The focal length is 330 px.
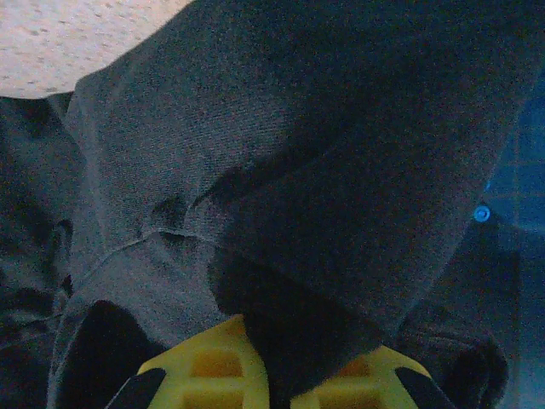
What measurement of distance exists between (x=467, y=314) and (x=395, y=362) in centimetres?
41.8

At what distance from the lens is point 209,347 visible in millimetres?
71

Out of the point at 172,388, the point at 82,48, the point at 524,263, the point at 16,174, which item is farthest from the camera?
the point at 524,263

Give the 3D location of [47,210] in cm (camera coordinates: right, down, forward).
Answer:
(-15.2, 0.1, 22.1)

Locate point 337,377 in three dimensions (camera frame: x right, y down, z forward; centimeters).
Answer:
(1.2, 3.1, 6.0)

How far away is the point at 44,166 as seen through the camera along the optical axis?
222 mm

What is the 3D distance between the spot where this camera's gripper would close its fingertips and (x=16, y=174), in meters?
0.217

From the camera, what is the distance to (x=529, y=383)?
0.359 meters

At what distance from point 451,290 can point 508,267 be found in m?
0.071

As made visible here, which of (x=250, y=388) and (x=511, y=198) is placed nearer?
(x=250, y=388)

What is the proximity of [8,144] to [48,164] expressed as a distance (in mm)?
25

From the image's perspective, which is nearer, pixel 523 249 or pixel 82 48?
pixel 82 48

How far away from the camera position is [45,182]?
221mm

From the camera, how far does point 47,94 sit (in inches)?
9.19

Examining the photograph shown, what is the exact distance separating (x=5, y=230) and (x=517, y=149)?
49.2 cm

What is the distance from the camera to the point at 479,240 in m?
0.405

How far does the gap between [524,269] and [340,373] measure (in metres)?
0.407

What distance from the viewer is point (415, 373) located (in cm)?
6.0

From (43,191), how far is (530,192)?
46.8 centimetres

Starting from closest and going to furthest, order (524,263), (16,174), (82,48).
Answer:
(16,174)
(82,48)
(524,263)

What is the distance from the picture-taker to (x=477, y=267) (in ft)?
1.329

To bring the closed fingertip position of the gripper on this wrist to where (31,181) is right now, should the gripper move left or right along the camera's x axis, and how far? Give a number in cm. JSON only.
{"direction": "left", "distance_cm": 16.2}

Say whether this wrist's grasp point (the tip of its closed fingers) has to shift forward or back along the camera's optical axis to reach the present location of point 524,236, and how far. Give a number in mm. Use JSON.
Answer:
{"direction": "forward", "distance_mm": 278}

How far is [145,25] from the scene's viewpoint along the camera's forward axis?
27.8 centimetres

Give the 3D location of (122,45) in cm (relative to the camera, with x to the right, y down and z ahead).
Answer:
(-12.2, -13.0, 26.5)

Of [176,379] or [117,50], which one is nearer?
[176,379]

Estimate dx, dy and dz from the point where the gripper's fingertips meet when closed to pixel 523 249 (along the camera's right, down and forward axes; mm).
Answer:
(280, 12, 278)
